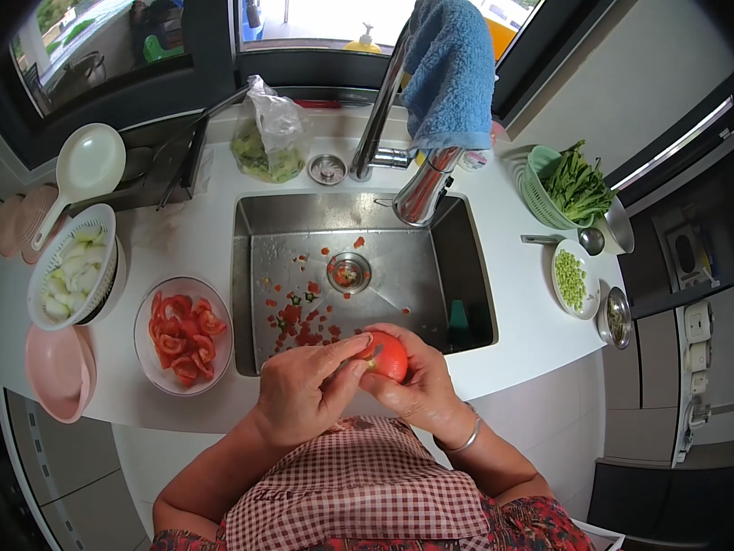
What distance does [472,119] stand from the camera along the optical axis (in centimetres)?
18.6

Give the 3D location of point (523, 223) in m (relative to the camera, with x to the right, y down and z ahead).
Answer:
(0.429, -0.144, 0.680)

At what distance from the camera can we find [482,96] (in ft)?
0.570

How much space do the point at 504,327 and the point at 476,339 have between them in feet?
0.357

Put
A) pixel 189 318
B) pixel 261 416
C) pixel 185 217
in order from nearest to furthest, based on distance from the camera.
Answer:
pixel 261 416, pixel 189 318, pixel 185 217

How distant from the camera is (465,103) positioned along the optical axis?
0.179 metres

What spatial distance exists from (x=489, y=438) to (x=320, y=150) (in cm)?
65.2

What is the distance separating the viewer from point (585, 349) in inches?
23.77

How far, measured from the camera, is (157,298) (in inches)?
16.55

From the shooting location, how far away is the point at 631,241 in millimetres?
693

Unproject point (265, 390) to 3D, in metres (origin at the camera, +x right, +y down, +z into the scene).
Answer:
(-0.109, 0.123, 0.271)

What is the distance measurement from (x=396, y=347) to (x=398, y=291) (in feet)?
1.735

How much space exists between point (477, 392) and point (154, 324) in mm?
662

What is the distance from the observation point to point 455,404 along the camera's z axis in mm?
275

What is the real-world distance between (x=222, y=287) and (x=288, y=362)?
311mm

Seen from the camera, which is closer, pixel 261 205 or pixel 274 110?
pixel 274 110

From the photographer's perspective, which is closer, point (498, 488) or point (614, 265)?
point (498, 488)

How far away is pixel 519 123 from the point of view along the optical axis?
628 millimetres

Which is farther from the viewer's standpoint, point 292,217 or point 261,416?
point 292,217

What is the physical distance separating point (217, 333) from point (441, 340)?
2.006 ft

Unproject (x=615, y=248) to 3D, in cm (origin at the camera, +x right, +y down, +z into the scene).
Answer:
(82.7, -9.6, 66.4)

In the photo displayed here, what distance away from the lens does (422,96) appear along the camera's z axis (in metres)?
0.225

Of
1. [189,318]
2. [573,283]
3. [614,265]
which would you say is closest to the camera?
[189,318]
